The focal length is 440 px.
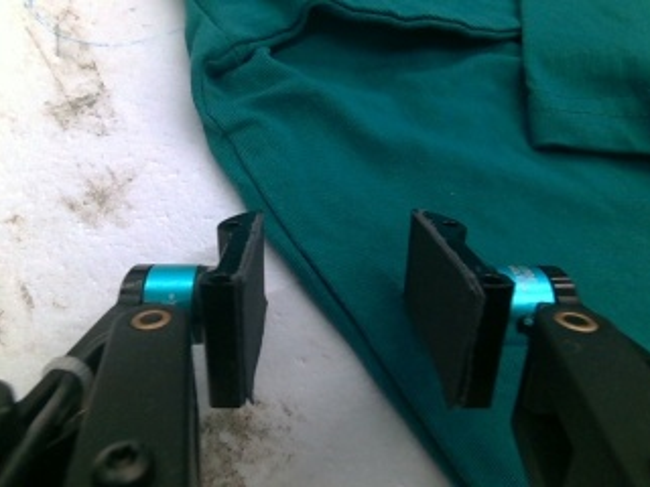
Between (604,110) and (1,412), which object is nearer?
(1,412)

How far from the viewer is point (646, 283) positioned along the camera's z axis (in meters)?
0.121

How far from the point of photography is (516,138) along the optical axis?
0.140 metres

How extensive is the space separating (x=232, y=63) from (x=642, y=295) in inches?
5.16

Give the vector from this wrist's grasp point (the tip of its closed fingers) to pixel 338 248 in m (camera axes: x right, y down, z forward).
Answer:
(0.001, -0.006, 0.000)

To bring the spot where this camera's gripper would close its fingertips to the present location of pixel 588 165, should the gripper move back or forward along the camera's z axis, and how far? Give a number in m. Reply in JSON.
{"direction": "forward", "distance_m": 0.023}

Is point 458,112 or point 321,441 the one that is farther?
point 458,112

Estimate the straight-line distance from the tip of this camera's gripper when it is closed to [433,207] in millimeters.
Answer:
34

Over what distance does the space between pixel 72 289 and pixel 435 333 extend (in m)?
0.086

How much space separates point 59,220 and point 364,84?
98 mm

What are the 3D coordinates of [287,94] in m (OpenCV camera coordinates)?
(-0.011, -0.043, 0.127)

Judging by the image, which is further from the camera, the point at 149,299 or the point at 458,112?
the point at 458,112

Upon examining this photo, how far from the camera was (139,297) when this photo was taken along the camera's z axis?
7.6 centimetres

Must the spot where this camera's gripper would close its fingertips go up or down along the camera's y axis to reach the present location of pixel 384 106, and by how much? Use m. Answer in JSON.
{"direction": "up", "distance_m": 0.050}

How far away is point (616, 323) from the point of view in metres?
0.116

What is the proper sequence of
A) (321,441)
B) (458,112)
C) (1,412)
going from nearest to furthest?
(1,412) → (321,441) → (458,112)

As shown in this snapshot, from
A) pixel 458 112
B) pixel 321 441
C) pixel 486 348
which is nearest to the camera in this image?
pixel 486 348

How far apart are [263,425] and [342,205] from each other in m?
0.058

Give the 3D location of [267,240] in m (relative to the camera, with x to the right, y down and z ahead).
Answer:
(-0.016, -0.001, 0.117)

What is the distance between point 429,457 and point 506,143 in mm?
94

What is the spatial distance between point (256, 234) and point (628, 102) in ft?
0.423

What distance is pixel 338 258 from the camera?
0.371 feet

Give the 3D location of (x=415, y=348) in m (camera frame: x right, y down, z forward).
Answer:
(0.021, 0.025, 0.106)

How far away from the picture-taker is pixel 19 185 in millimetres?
118

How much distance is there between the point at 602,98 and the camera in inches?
5.64

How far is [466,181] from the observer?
0.421 feet

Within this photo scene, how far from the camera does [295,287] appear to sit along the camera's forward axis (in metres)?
0.112
